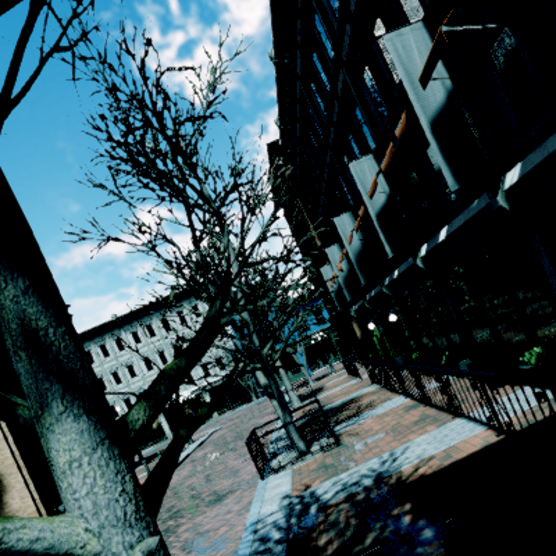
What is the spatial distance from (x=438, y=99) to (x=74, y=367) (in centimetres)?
760

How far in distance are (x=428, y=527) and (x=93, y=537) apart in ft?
13.8

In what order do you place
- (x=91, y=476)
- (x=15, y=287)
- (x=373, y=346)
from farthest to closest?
(x=373, y=346) → (x=15, y=287) → (x=91, y=476)

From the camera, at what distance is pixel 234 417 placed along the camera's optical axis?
36066mm

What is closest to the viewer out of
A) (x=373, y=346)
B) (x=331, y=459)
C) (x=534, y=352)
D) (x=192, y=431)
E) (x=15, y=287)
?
(x=15, y=287)

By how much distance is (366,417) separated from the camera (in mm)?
11978

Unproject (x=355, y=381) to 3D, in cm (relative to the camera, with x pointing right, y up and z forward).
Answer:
(399, -534, 2179)

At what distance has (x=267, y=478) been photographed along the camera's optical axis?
1020cm

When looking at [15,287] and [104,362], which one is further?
[104,362]

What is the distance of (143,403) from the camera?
2.15m

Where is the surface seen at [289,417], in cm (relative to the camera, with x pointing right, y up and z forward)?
(33, -356, 1085)

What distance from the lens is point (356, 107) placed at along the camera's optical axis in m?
14.2

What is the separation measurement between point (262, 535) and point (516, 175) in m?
7.01

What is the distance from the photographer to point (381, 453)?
8.12m

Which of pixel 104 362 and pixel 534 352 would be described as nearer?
pixel 534 352

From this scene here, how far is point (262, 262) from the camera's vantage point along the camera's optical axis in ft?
9.65

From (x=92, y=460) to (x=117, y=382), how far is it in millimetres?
48233

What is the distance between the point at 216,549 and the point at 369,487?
9.98 ft

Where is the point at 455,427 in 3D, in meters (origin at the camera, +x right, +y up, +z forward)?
(3.29, -2.77, 7.59)

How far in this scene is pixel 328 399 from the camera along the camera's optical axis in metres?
19.7

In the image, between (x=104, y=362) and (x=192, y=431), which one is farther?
(x=104, y=362)

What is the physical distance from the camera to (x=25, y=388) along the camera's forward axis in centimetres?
199

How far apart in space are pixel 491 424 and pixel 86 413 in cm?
659
